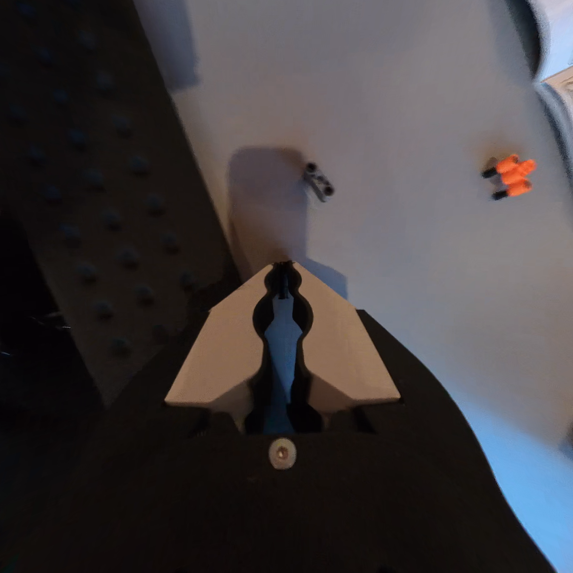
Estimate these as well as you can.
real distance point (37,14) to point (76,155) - 7.0 centimeters
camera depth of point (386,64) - 14.9 centimeters
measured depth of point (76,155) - 12.6 centimeters
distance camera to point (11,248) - 16.1 centimeters
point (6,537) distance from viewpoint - 15.2 centimeters
